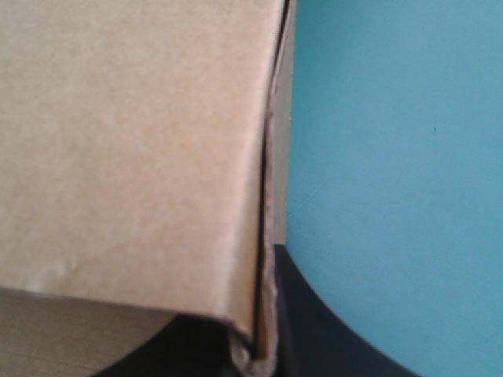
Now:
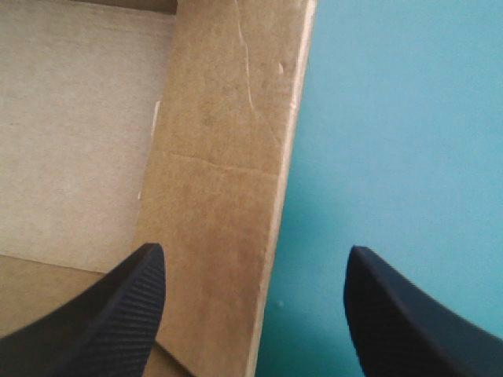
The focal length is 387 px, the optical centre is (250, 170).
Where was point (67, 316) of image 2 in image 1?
on the gripper
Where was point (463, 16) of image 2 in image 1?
out of view
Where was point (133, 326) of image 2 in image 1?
on the gripper
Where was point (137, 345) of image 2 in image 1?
on the gripper
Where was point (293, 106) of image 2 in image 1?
moved
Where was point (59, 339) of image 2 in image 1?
on the gripper
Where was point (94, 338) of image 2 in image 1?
on the gripper
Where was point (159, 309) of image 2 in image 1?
on the gripper
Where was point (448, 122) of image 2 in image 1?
out of view
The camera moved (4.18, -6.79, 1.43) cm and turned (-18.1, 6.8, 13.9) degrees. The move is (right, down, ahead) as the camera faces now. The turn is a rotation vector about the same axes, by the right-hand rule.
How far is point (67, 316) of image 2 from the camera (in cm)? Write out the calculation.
Match in image 1: it moves with the camera, so can't triangulate
Depth by eye ≈ 7.8 cm
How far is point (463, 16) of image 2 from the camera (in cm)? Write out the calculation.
Match in image 1: out of view, so can't triangulate
Depth by eye ≈ 25.3 cm
